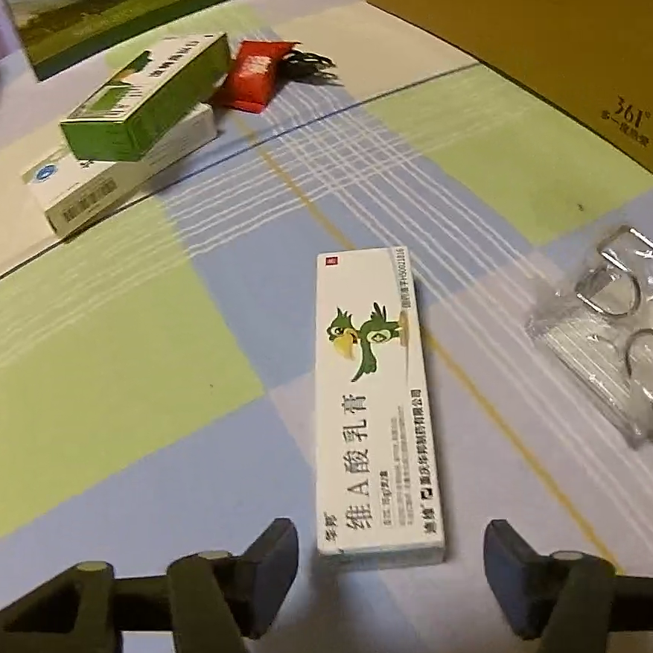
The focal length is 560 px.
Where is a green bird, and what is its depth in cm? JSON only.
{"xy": [379, 331], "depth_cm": 20.5}
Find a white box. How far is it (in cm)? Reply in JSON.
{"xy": [120, 175], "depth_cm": 28.6}
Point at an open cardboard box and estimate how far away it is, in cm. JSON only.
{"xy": [596, 34], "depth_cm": 25.9}
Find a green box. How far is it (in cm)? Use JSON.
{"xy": [143, 97], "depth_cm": 26.1}
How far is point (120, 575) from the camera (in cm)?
18.7
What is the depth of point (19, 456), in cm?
21.4
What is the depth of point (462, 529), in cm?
19.4
